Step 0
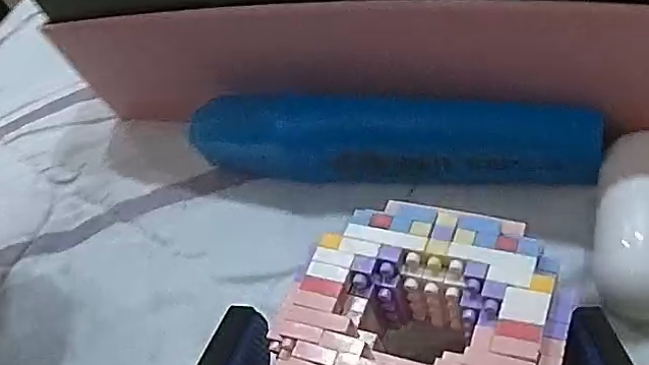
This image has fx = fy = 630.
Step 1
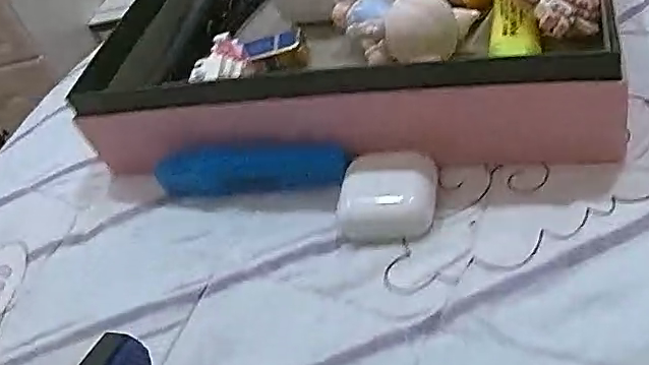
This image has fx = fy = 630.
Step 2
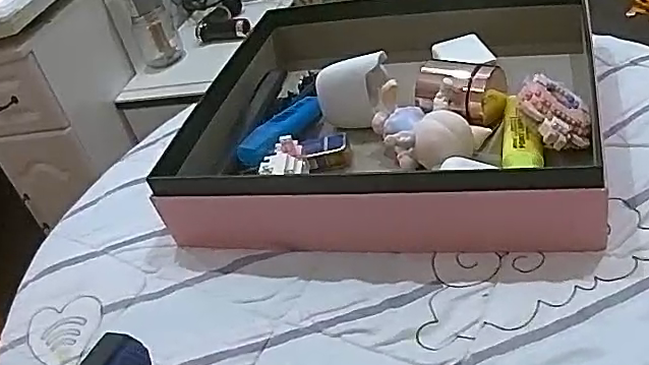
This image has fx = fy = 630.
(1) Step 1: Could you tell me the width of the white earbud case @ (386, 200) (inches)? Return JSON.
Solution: {"value_in": 1.7}
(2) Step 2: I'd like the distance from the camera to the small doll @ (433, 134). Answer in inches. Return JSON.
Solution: {"value_in": 15.4}
